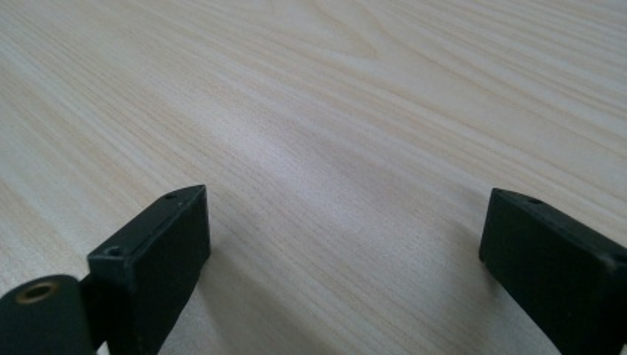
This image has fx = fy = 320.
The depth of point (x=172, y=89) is 0.134 meters.
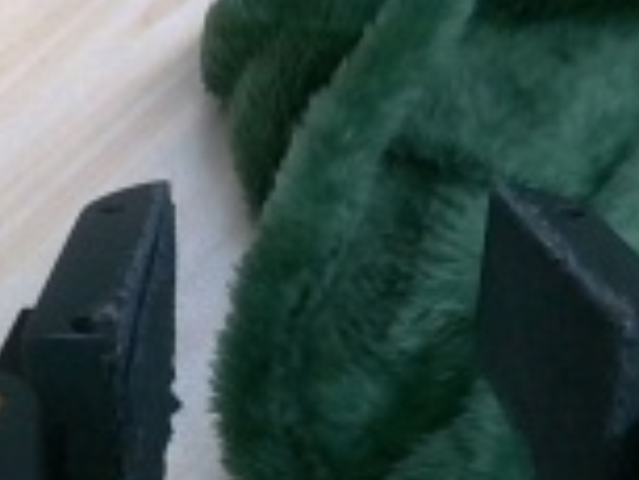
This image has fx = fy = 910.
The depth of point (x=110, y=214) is 0.095 meters.
